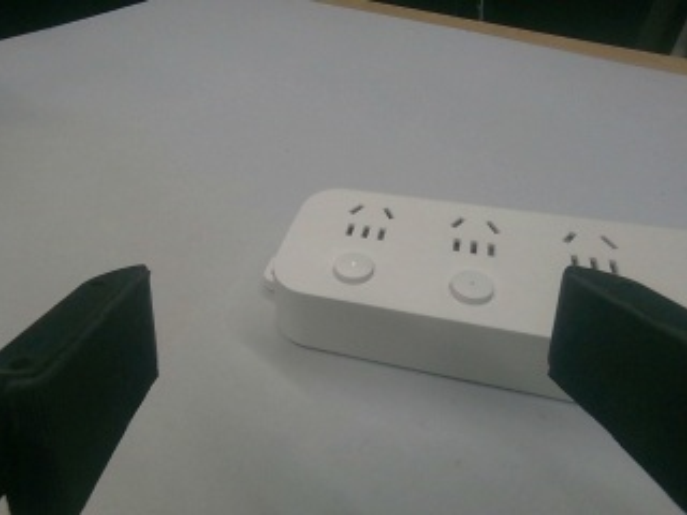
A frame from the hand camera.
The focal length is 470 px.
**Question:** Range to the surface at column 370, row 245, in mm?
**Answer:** approximately 181 millimeters

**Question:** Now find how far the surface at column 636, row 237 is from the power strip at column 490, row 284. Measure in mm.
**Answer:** approximately 67 millimeters

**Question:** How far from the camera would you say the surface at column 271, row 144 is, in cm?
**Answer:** approximately 30.4 centimeters

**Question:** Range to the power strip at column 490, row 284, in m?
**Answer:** approximately 0.164 meters

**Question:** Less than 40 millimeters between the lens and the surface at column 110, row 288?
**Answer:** no

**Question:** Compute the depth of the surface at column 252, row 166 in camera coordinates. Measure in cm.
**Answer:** approximately 28.4 centimeters

